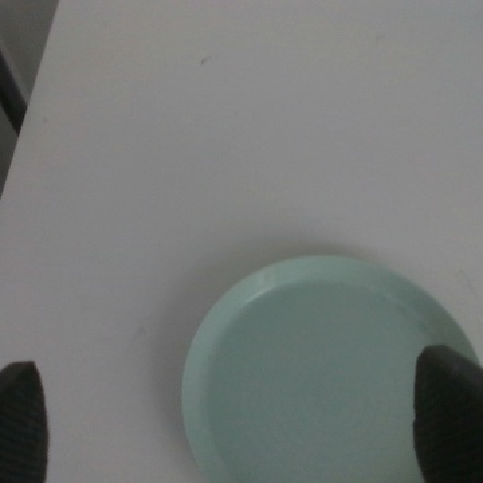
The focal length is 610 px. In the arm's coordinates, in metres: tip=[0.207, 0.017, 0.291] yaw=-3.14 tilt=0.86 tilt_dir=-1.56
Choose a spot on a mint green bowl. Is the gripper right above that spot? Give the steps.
Mint green bowl: at (324, 369)
Going straight down, the gripper lands: below the picture
Error right in the picture ≈ 0.055 m
Error up in the picture ≈ 0.074 m
Picture right, in the arm's axes = (cos(yaw), sin(yaw)) = (cos(-3.14), sin(-3.14)) = (-1.000, -0.002)
Picture up, in the arm's axes = (-sin(yaw), cos(yaw)) = (0.002, -1.000)
Move = error right × picture right + error up × picture up = 0.055 × (-1.000, -0.002) + 0.074 × (0.002, -1.000) = (-0.055, -0.074) m
Target = tip + move = (0.207, 0.017) + (-0.055, -0.074) = (0.152, -0.057) m
Distance to move = √((-0.055)² + (-0.074)²) = 0.092 m
Lined up (within 0.02 m)? 0.092 ≥ 0.02, so no
